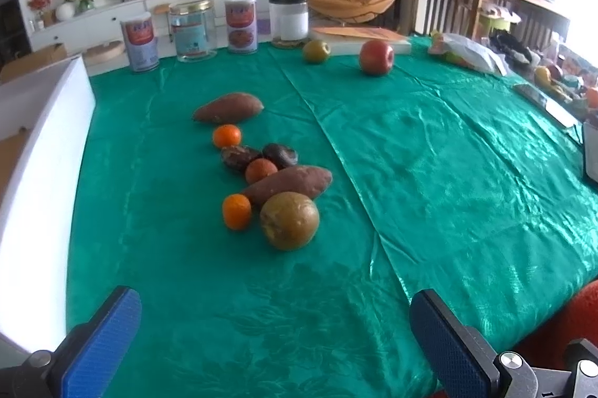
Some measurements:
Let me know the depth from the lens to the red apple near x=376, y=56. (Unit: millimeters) 502 millimeters
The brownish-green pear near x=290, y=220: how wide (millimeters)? 48 millimeters
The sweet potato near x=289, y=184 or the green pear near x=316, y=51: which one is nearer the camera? the sweet potato
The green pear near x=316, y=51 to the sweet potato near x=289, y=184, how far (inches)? 15.0 inches
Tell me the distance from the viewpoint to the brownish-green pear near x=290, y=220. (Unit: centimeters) 25.2 centimeters
